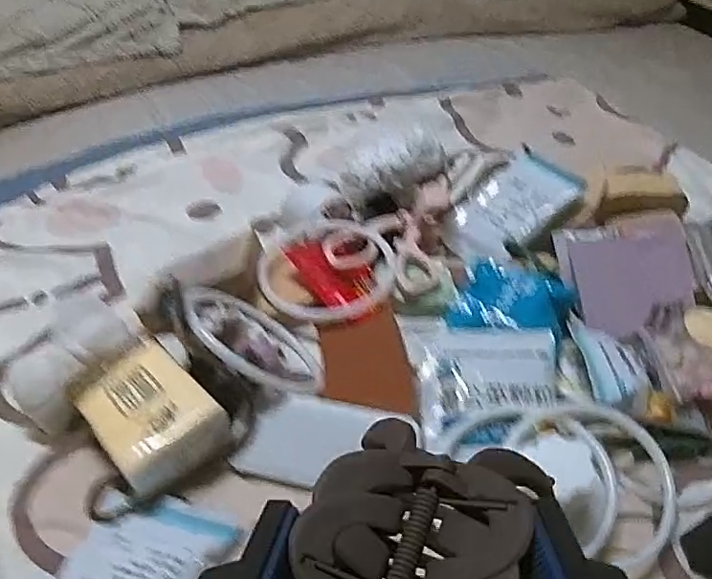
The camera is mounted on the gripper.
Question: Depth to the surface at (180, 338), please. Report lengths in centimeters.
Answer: 27.5 cm

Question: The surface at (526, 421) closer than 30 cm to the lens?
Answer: Yes

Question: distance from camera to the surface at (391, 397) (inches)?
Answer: 10.4 in

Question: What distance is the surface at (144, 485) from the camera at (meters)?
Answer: 0.228 m

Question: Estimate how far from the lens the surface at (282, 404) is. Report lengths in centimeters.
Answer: 26.4 cm

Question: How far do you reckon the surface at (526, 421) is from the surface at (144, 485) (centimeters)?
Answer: 16.5 cm

